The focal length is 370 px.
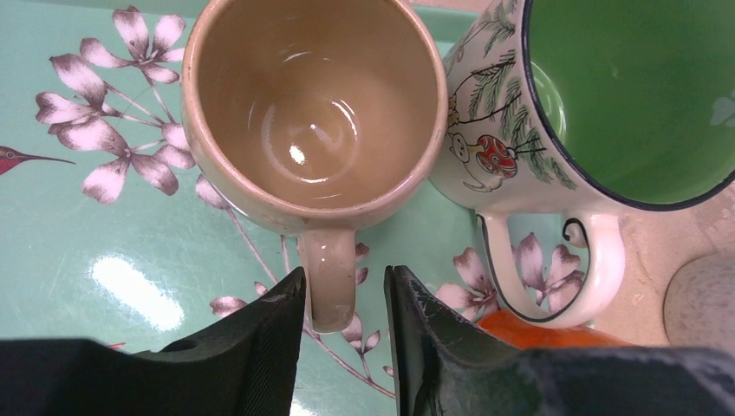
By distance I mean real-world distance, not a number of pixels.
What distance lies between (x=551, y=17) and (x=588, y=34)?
1.9 cm

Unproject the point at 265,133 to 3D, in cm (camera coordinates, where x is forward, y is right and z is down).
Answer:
(16.0, -4.6, -3.4)

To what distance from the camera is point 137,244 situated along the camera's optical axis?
188 millimetres

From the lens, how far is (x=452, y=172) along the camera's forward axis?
0.608 feet

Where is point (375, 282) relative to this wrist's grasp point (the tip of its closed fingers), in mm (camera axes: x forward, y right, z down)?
(64, 9, 15)

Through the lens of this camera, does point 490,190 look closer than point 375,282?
Yes

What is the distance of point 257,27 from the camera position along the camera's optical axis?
128 millimetres

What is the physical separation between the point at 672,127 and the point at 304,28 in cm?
15.4

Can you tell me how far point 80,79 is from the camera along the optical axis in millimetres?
183

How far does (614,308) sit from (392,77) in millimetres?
223

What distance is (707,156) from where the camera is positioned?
135 millimetres

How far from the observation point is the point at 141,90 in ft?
0.619

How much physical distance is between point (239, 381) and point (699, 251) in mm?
326

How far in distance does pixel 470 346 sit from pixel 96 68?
21.7 cm

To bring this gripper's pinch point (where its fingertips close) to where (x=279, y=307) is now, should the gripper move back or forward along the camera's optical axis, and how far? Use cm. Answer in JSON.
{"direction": "back", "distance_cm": 4.8}

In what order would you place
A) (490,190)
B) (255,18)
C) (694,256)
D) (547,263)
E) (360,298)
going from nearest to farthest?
1. (255,18)
2. (490,190)
3. (360,298)
4. (547,263)
5. (694,256)

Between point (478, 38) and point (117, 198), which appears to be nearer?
point (478, 38)

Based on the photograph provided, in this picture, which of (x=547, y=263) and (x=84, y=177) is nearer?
(x=84, y=177)

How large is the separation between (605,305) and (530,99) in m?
0.085

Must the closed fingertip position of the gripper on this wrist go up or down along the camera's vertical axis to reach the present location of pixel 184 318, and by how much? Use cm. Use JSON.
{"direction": "down", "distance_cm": 3.0}

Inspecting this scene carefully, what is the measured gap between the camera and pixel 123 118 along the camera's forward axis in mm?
187

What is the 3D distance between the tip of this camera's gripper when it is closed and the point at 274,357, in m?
0.061

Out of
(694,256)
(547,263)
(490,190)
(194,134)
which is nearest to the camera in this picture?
(194,134)

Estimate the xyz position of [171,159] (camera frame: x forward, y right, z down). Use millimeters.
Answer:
(191, -104, -27)

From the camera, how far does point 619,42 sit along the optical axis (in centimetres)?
17.0

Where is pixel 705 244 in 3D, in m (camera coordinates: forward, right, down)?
(0.266, 0.240, 0.024)

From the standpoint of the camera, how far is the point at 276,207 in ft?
0.348
